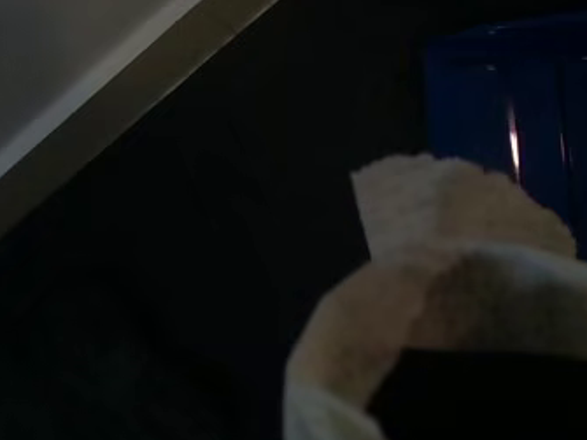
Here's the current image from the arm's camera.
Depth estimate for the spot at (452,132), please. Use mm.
551 mm
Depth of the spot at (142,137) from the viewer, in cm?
61 cm
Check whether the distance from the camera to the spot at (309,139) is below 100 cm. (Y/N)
Y
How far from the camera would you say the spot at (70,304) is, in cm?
62 cm
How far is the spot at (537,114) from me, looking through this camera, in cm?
54 cm
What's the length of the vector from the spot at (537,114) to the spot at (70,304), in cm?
41 cm
